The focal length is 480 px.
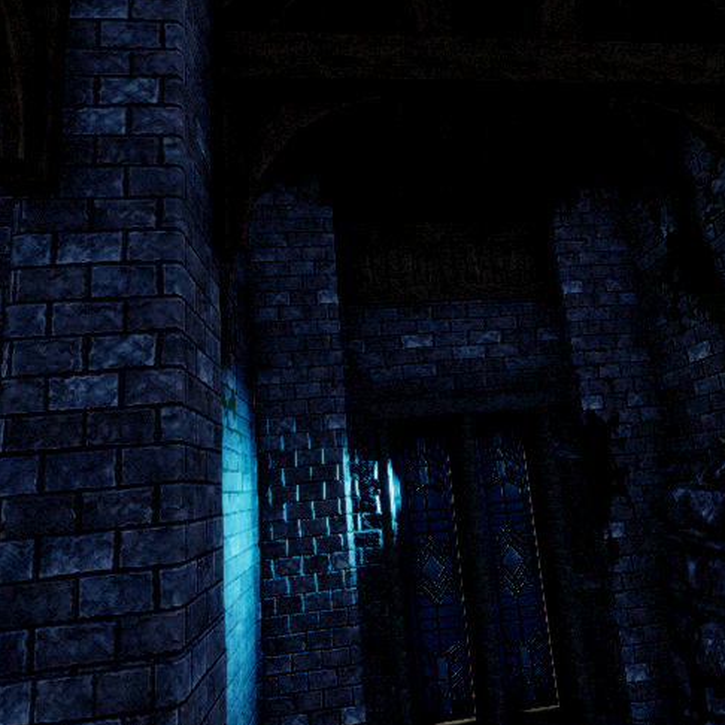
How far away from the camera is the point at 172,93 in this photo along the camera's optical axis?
2.85 metres

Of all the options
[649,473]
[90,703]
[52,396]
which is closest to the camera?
[90,703]

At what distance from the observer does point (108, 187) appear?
2.69 m

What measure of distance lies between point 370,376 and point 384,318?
770mm

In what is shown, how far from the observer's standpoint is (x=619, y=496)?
17.1 feet

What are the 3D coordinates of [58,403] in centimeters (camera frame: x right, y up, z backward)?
(-142, -20, -239)

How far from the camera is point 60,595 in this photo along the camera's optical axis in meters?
2.16

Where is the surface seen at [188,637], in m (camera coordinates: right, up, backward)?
(-0.80, -1.29, -2.23)

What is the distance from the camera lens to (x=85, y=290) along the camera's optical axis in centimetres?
254

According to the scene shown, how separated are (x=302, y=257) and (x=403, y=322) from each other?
4.77ft

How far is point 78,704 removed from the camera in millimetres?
2045

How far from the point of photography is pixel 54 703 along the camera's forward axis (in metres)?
2.05

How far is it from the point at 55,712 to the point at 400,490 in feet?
13.6

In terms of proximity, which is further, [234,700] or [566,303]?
[566,303]

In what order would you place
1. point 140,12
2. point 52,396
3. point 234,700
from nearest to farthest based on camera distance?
point 52,396 < point 140,12 < point 234,700

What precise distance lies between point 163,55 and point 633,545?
6072 mm

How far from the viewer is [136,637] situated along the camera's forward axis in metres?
2.12

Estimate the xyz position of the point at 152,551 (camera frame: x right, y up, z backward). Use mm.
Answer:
(-940, -866, -2219)

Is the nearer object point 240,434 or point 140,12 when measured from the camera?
point 140,12

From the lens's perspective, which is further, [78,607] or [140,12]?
[140,12]

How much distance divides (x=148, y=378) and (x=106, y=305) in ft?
1.43

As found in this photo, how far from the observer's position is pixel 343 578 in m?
4.96

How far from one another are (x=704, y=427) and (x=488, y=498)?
256cm
